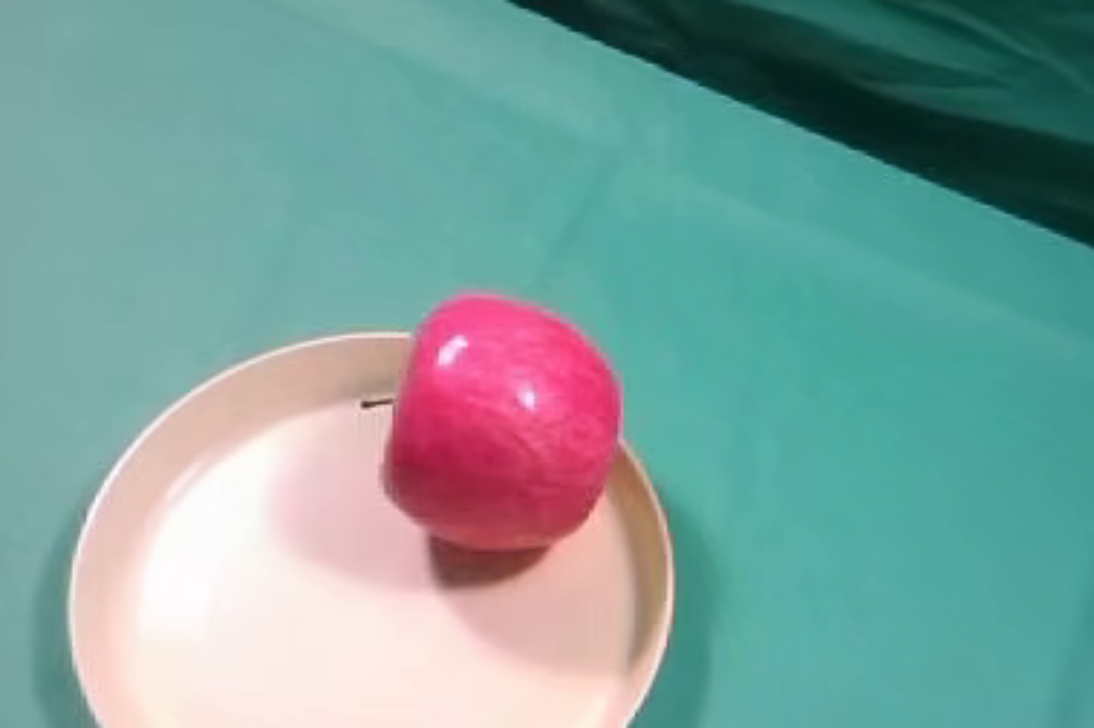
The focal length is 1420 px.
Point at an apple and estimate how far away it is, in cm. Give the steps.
Position in the image: (503, 443)
Edge pixels: (467, 548), (542, 311)
Span in the image = √((542 - 467)² + (548 - 311)²) = 249 px
Physical span ≈ 7.5 cm
Distance from the camera = focal length × physical span / span in the image = 1420 × 7.5 / 249 = 42.8 cm
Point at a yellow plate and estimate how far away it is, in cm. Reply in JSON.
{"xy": [342, 689], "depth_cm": 44.9}
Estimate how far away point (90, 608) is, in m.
0.440
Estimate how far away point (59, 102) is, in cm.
54.4
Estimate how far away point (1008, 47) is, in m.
0.550
